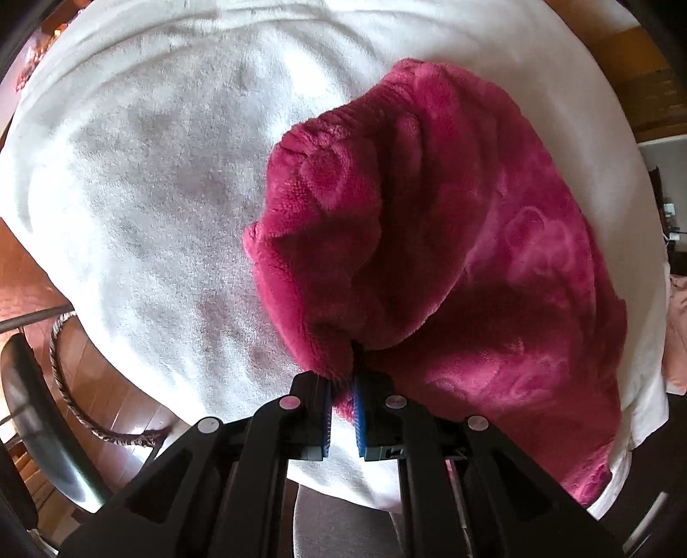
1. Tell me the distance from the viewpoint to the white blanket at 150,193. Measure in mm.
145mm
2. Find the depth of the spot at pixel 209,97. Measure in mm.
151mm
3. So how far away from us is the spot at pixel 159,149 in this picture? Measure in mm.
144mm
